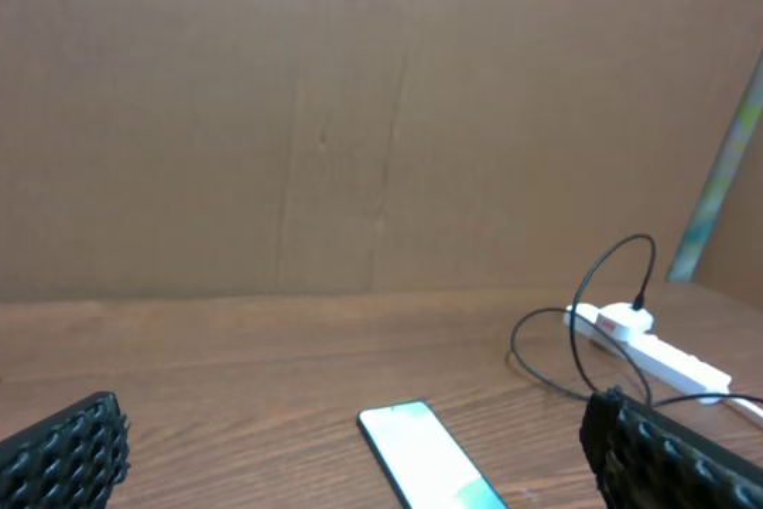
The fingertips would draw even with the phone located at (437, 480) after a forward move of 181 millimeters.
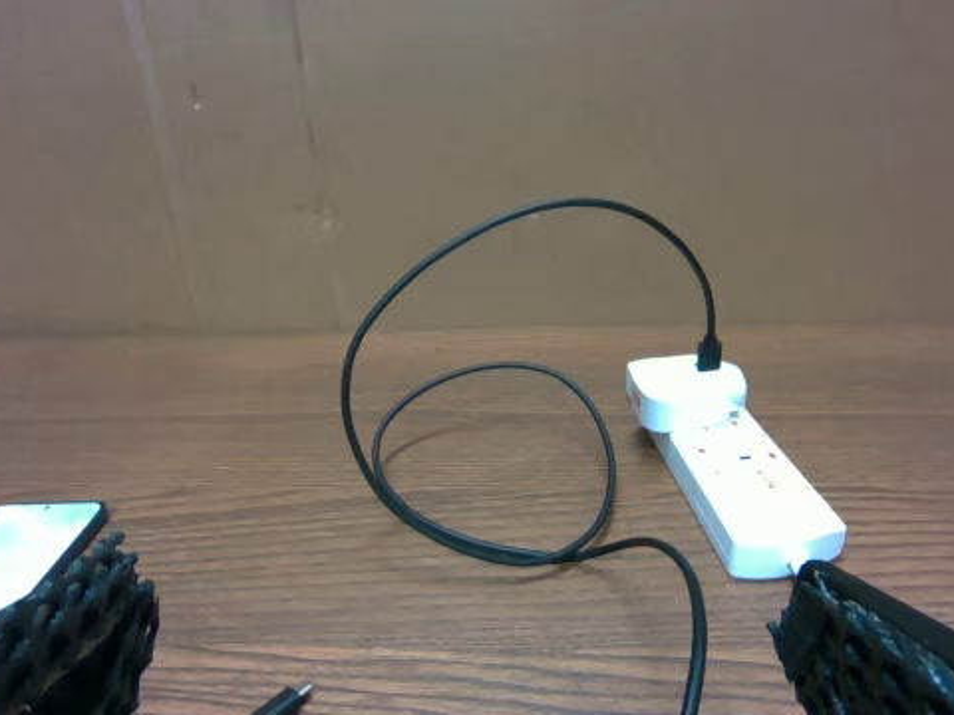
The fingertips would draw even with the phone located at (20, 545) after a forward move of 214 millimeters.
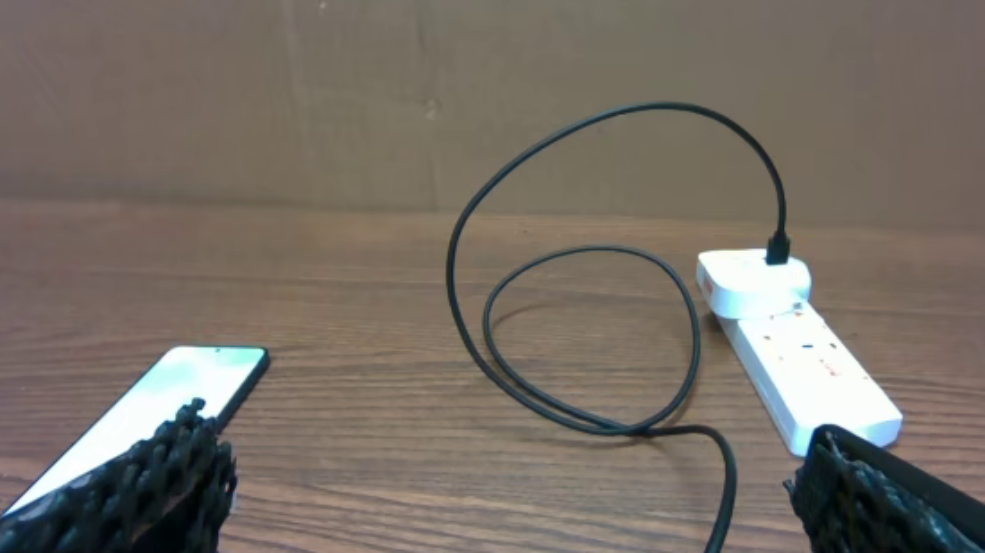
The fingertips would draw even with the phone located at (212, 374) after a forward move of 238 millimeters.
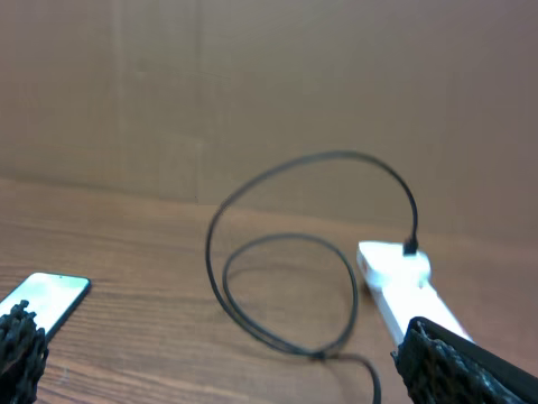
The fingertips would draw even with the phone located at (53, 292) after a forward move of 245 millimeters.
